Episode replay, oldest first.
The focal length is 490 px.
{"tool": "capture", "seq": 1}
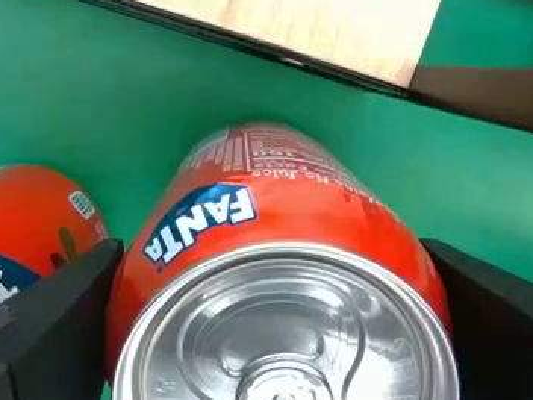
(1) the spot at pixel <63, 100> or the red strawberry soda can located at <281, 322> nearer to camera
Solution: The red strawberry soda can located at <281, 322> is closer.
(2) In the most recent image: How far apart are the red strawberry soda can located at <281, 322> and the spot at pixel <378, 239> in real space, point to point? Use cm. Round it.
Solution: About 2cm, straight-line.
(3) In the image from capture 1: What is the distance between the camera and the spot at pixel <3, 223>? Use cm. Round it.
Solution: 13cm.
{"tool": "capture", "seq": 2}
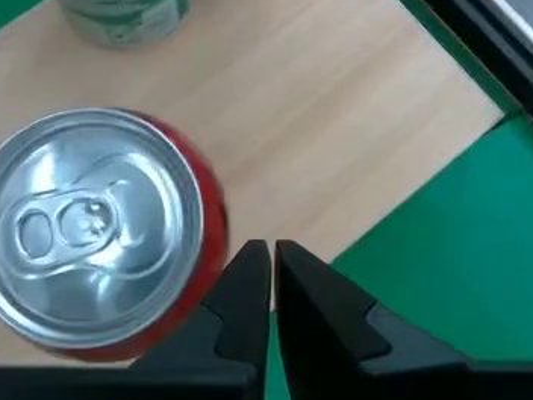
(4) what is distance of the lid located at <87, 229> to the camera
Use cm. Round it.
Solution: About 12cm.
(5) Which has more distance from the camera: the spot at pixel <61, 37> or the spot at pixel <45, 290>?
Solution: Looks like the spot at pixel <61, 37>.
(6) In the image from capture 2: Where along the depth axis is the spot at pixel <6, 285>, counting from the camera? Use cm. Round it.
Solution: Roughly 11cm.
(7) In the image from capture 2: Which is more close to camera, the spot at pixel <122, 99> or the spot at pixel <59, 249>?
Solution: Looks like the spot at pixel <59, 249>.
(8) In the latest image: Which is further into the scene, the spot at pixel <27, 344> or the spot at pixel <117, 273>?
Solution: The spot at pixel <27, 344> is the farther one.
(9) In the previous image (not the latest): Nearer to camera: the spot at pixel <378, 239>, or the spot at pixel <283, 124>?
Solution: The nearer one is the spot at pixel <378, 239>.
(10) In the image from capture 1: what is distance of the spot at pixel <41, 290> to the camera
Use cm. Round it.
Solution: Around 8cm.
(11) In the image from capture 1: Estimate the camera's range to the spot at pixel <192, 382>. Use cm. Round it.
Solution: 8cm or so.
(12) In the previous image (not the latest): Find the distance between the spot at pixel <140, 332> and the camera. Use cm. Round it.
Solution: Roughly 7cm.
